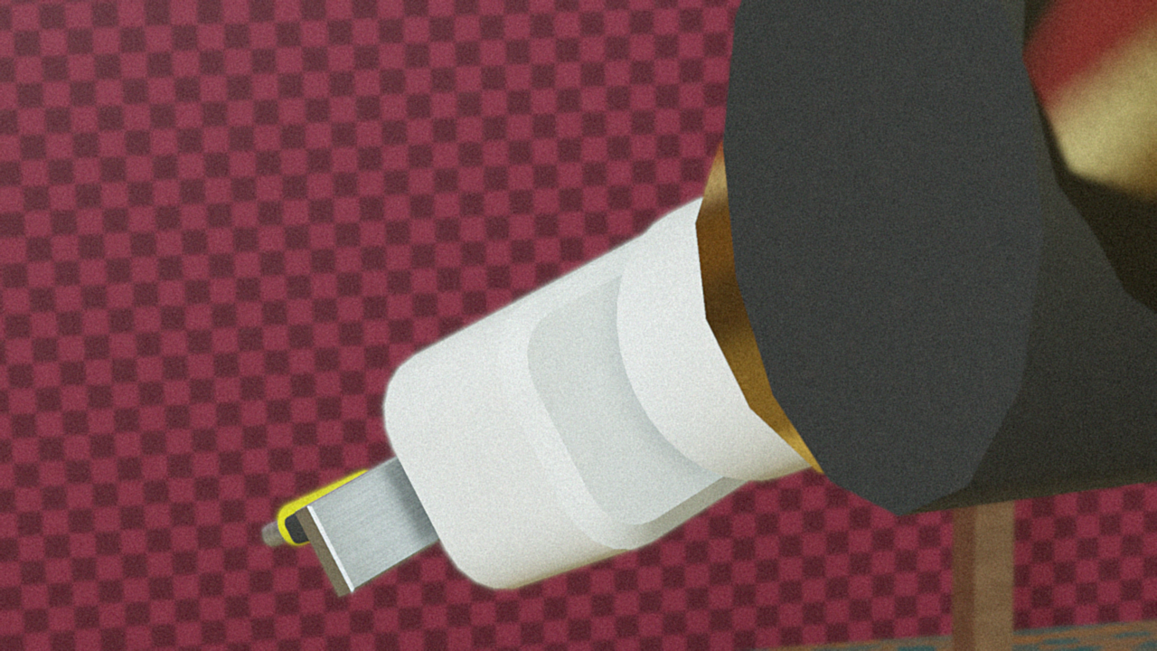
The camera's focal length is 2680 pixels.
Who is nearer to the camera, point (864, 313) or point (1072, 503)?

Point (864, 313) is closer.

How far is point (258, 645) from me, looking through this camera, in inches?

It's 158.8 in away.

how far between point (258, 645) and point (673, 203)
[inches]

It's about 35.8 in.

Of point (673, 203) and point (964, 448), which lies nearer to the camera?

Point (964, 448).

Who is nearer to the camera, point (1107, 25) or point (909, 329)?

Point (1107, 25) is in front.

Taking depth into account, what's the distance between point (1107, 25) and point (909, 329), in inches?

Best guess: 3.0 in.

